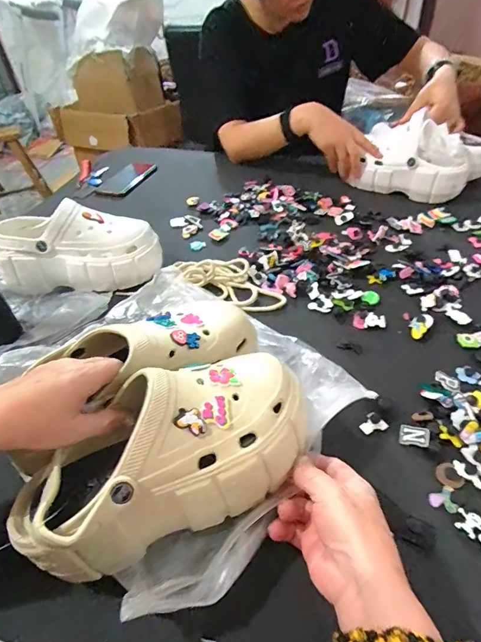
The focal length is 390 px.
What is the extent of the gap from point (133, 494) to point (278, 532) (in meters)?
0.122

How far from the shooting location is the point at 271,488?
1.074ft

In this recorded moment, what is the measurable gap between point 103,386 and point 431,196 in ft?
2.222

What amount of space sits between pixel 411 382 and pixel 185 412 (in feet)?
0.893

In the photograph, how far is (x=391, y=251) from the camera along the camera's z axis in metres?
0.633

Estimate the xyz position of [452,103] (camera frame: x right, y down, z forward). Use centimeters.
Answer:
(41.5, -42.6, 77.1)

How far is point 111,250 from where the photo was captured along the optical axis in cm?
57.8

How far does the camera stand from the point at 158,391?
0.310 metres

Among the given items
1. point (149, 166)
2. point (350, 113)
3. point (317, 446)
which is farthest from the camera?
point (350, 113)

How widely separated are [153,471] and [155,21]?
253.3 centimetres

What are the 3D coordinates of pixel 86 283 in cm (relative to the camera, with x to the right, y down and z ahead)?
(-23.7, -5.7, 60.2)

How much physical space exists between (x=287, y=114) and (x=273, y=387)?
2.184ft

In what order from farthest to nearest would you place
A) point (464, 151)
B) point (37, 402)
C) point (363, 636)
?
point (464, 151) > point (37, 402) > point (363, 636)

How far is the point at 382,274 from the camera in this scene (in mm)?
586

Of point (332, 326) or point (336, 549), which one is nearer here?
point (336, 549)

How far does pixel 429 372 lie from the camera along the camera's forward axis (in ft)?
1.479

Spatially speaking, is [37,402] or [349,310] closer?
[37,402]

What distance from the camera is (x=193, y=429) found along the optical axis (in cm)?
30.2

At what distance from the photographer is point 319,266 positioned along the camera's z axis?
601 mm

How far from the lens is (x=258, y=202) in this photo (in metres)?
0.774

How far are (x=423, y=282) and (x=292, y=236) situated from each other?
0.718 ft

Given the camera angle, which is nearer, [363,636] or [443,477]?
[363,636]

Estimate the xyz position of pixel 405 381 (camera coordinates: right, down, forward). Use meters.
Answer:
(0.188, 0.069, 0.444)
